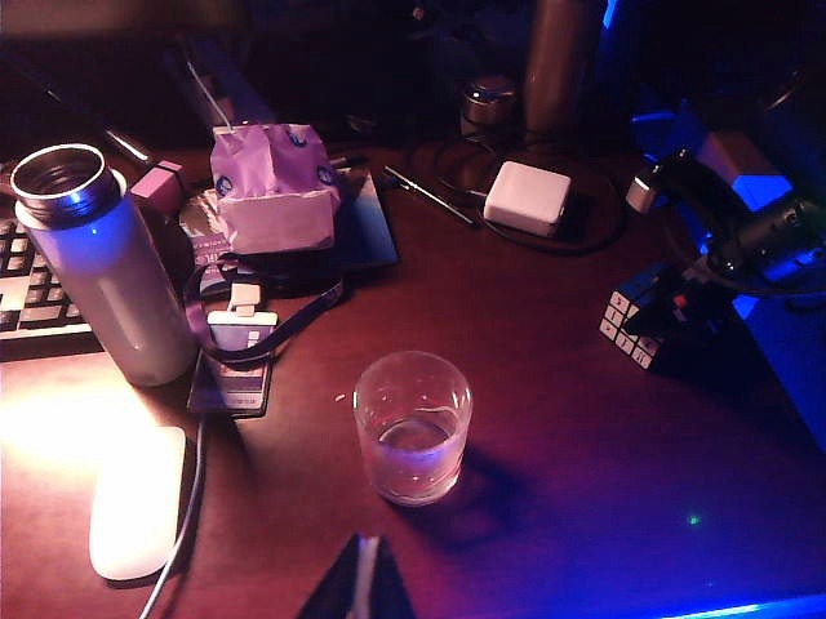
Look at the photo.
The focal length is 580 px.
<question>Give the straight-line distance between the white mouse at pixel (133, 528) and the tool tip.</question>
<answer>About 383 mm.</answer>
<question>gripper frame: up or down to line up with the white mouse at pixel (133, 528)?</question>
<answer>Down.</answer>
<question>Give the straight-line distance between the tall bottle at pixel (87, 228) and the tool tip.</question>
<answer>About 345 mm.</answer>
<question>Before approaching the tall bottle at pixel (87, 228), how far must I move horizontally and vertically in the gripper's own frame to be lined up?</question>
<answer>Left: 201 mm / down: 52 mm.</answer>
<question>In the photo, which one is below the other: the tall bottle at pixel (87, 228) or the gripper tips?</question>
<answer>The gripper tips.</answer>
